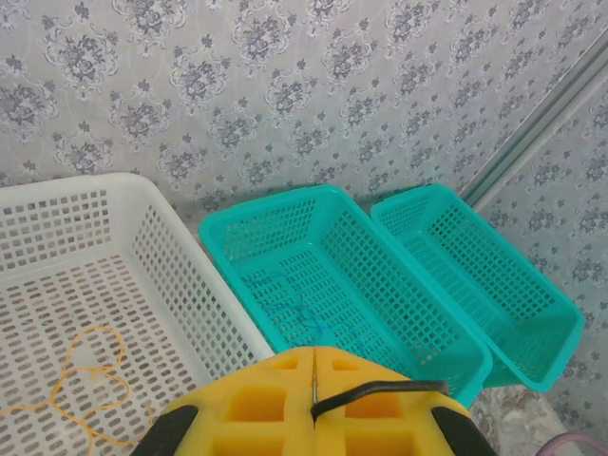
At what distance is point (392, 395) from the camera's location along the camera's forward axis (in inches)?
2.76

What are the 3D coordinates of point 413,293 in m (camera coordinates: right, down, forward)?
(0.153, 0.094, 0.542)

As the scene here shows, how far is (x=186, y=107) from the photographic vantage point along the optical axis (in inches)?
17.82

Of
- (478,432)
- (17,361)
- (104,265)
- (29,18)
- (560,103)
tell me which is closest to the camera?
(478,432)

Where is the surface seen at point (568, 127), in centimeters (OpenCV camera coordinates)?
(46.2, -17.9, 65.5)

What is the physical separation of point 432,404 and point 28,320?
1.539ft

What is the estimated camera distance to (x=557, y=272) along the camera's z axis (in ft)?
2.199

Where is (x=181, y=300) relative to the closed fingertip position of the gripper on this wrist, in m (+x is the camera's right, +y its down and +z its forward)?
(-0.151, 0.050, 0.346)

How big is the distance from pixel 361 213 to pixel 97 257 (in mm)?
376

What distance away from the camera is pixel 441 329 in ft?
1.722

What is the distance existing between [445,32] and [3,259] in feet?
1.966

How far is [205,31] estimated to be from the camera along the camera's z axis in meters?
0.393

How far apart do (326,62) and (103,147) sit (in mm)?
296

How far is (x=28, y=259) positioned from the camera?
42.3cm

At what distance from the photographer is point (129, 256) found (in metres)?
0.490

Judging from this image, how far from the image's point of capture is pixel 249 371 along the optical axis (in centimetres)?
7.6

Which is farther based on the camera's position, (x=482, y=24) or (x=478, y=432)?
(x=482, y=24)

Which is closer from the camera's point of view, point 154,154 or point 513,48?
point 154,154

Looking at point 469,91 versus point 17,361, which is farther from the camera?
point 469,91

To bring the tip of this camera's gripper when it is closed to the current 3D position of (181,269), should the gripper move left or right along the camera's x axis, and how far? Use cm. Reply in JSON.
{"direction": "left", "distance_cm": 14.9}

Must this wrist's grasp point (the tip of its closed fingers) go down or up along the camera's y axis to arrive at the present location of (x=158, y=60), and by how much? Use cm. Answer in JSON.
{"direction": "up", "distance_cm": 21.7}

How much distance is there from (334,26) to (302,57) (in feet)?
0.168

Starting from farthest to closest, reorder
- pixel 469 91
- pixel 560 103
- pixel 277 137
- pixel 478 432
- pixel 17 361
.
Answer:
pixel 560 103 > pixel 469 91 > pixel 277 137 > pixel 17 361 > pixel 478 432

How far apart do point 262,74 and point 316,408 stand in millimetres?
450

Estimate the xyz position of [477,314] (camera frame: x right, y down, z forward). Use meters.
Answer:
(0.313, 0.160, 0.688)

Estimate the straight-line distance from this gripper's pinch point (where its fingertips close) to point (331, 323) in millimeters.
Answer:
469

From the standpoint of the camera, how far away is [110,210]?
0.462 meters
